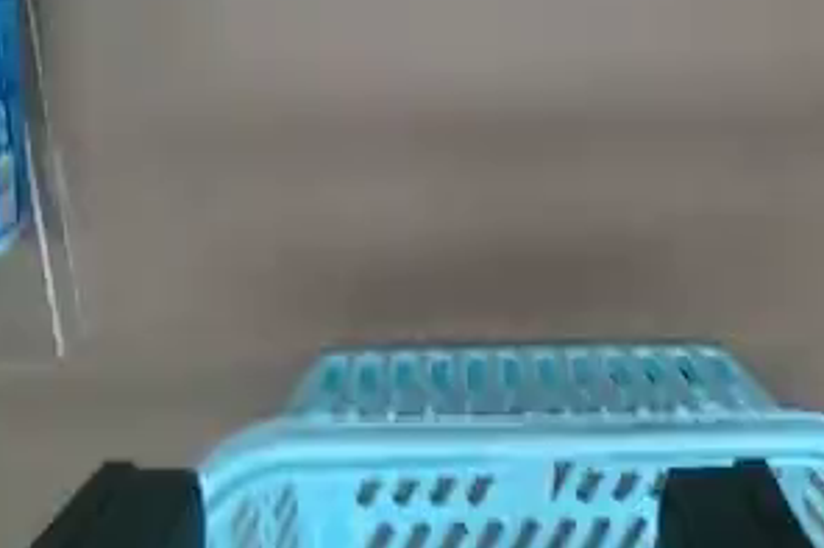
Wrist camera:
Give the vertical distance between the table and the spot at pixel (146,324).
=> roughly 0.0cm
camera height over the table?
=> roughly 58.1cm
